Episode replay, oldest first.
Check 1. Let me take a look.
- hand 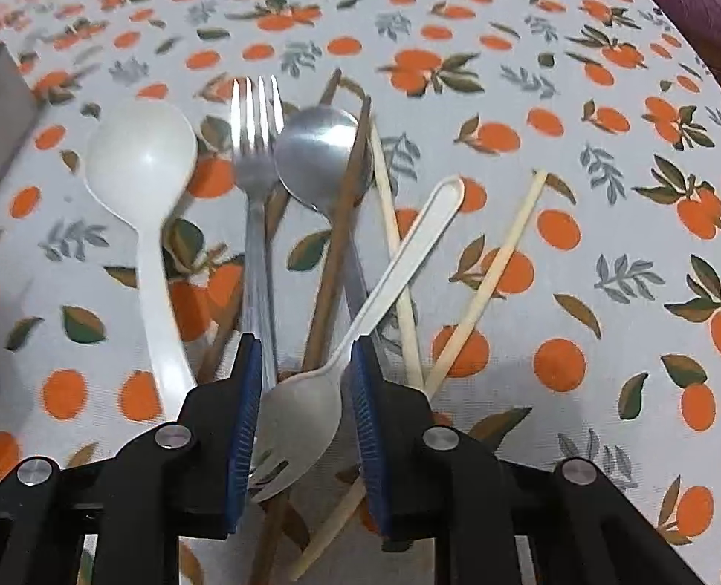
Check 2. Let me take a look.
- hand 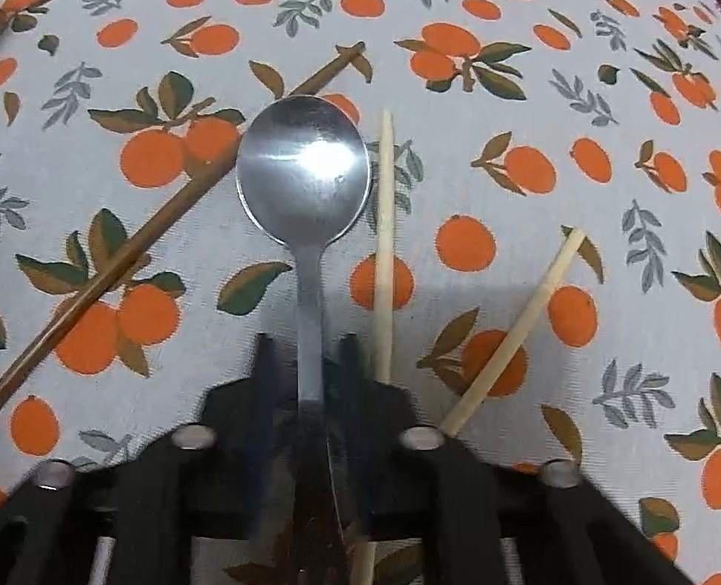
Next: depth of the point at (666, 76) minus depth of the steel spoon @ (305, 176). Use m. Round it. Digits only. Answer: 0.06
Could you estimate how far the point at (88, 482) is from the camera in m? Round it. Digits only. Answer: 0.07
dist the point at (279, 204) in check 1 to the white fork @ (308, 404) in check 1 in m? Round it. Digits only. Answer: 0.09
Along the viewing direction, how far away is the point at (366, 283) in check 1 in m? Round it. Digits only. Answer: 0.17
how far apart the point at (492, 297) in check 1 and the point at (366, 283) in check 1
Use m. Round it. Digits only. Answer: 0.05
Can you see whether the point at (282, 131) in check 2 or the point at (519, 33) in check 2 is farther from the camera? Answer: point at (519, 33) in check 2
